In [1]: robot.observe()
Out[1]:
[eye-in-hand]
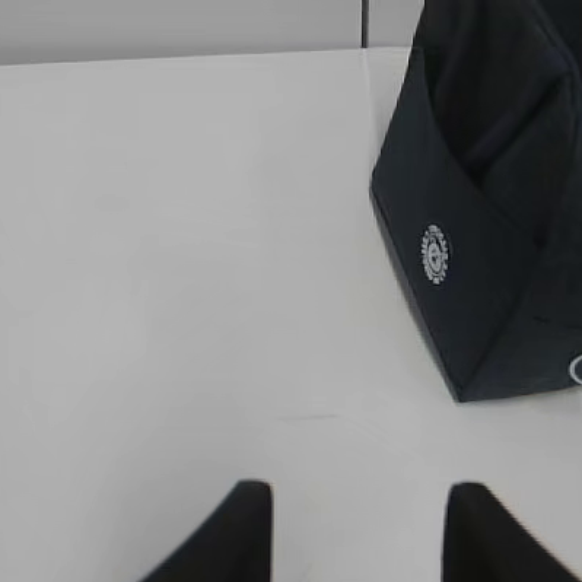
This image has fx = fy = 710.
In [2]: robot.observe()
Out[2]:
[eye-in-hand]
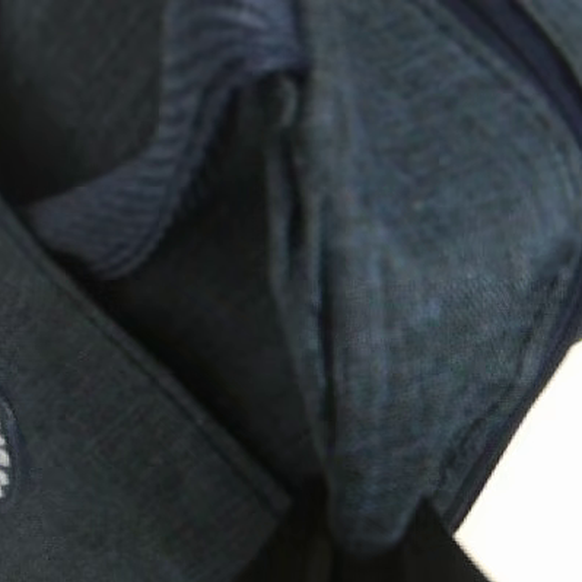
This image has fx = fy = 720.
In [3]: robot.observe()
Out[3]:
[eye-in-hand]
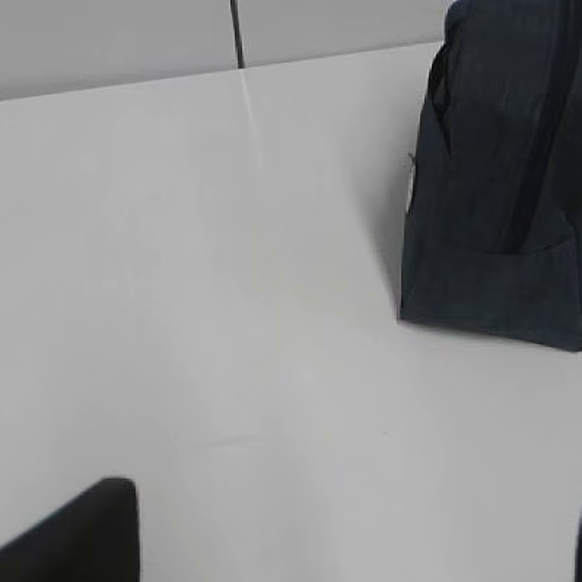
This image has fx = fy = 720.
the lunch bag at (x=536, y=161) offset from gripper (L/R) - 9 centimetres to the right
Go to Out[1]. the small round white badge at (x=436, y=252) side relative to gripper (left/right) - right
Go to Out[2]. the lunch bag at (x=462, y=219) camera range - 10 centimetres
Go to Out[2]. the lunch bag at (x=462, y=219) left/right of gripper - right
